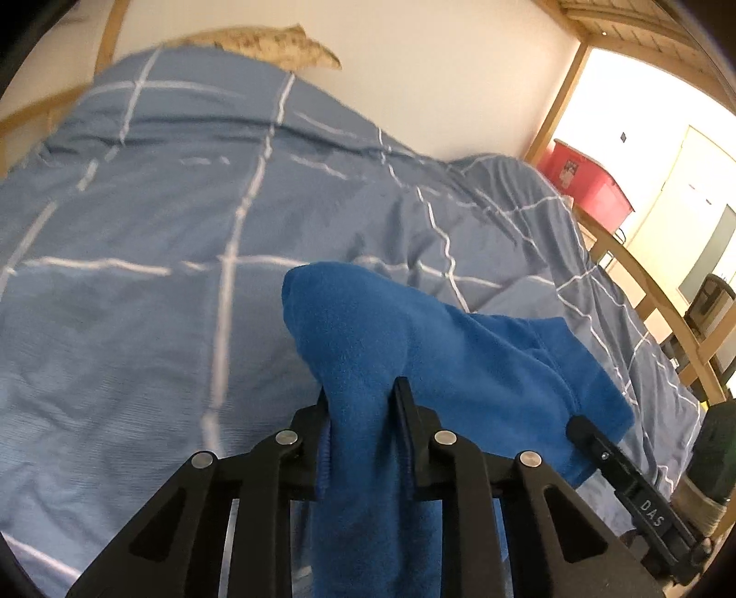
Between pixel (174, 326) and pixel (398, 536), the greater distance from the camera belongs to pixel (174, 326).
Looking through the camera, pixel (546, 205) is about 73.1 centimeters away.
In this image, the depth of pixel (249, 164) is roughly 38.8 centimeters.
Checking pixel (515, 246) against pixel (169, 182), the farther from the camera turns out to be pixel (515, 246).
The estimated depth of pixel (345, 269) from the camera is 13.9 centimeters.
